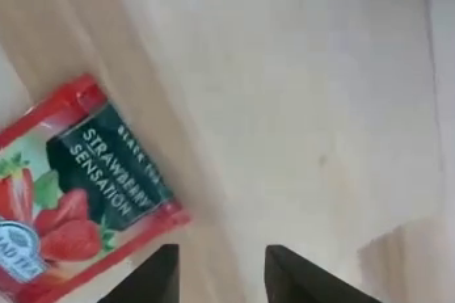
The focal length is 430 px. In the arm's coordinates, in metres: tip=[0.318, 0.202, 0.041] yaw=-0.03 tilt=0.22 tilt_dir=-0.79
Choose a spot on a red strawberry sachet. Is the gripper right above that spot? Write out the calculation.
Red strawberry sachet: pixel (54, 201)
Going straight down, the gripper lands at: (188, 167)
Error right in the picture ≈ -0.048 m
Error up in the picture ≈ -0.006 m
Picture right, in the arm's axes = (cos(yaw), sin(yaw)) = (cos(-0.03), sin(-0.03)) = (1.000, -0.030)
Picture up, in the arm's axes = (-sin(yaw), cos(yaw)) = (0.030, 1.000)
Move = error right · picture right + error up · picture up = -0.048 · (1.000, -0.030) + (-0.006) · (0.030, 1.000) = (-0.048, -0.005) m
Goal = tip + move = (0.318, 0.202) + (-0.048, -0.005) = (0.270, 0.197) m
Length of the move = √((-0.048)² + (-0.005)²) = 0.048 m
Lined up (within 0.02 m)? 0.048 ≥ 0.02, so no
